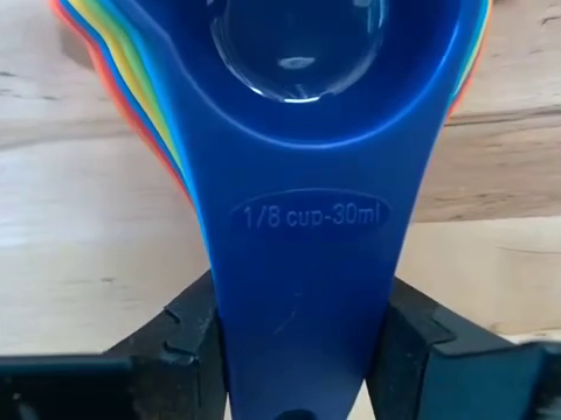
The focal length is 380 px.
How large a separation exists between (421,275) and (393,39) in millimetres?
108

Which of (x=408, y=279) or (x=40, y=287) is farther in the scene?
(x=408, y=279)

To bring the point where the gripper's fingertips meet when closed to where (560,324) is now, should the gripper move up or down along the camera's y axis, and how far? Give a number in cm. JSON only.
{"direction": "down", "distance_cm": 3.0}

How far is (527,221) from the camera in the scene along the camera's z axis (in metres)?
0.157

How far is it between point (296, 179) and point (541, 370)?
42mm

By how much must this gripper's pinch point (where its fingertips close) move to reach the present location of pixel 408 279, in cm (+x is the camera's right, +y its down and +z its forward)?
(4.8, 0.9, 4.5)

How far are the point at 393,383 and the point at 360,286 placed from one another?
1.9cm

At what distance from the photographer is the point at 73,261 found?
13.4 cm

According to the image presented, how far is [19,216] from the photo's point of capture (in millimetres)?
128

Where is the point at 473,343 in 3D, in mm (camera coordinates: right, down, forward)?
(31, 22, 63)

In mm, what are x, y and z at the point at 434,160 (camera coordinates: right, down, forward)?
(58, -19, 147)

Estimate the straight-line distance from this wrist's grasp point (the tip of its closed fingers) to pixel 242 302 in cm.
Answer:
3.5

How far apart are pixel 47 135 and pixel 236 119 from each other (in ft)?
0.318

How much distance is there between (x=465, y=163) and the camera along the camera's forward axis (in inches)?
5.87

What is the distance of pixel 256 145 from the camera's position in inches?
2.50

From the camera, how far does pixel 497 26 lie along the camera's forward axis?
14.1 centimetres

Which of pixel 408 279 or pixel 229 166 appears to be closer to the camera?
pixel 229 166

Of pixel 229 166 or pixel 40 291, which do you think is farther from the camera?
pixel 40 291

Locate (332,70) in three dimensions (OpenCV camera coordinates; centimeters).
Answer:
(0.9, -2.6, 7.1)

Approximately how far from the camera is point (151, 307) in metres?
0.141

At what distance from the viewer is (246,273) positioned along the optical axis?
0.241 ft

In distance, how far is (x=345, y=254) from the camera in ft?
0.242

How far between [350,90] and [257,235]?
0.106 feet

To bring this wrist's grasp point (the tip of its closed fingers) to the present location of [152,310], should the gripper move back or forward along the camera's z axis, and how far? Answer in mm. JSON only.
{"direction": "forward", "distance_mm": 32}

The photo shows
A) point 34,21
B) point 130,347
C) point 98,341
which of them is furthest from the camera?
point 98,341

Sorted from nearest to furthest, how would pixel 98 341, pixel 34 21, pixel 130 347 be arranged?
1. pixel 130 347
2. pixel 34 21
3. pixel 98 341

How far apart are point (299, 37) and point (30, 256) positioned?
0.405 ft
